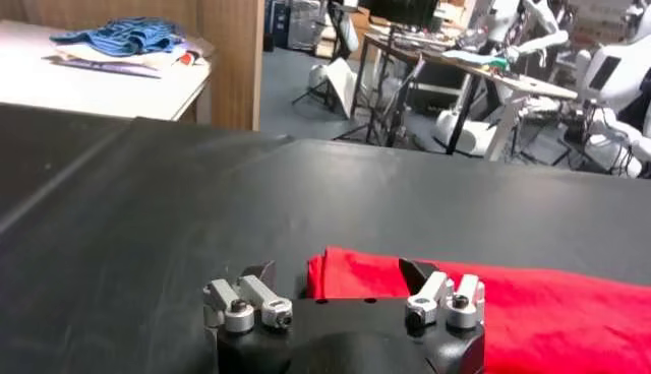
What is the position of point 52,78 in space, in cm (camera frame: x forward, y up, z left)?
(58.7, 19.4, 48.5)

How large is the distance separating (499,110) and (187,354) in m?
3.01

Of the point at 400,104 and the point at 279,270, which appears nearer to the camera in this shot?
the point at 279,270

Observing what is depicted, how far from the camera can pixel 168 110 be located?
591mm

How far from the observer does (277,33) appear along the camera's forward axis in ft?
18.83

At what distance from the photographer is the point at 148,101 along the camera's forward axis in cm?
58.7

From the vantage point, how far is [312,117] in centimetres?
296.7

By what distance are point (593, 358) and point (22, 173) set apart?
536 mm

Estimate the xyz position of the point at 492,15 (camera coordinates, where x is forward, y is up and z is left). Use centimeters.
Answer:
(246.7, 128.2, -124.4)

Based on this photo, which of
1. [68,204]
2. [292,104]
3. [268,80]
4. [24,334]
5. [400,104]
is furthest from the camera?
[268,80]

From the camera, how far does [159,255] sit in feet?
0.90

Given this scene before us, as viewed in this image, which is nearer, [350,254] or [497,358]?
[497,358]

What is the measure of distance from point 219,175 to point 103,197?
0.12 metres

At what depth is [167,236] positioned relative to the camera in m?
0.30

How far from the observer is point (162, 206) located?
1.082 ft

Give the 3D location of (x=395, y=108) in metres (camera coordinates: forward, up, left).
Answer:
(2.215, 0.528, -0.459)

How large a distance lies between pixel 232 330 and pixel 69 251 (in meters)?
0.19

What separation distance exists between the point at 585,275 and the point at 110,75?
827mm

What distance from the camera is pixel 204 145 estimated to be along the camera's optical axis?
455 mm

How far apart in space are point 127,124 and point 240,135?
0.517ft

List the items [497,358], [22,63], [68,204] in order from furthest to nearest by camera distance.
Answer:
1. [22,63]
2. [68,204]
3. [497,358]

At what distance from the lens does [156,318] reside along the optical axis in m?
0.23

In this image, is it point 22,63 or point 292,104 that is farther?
point 292,104
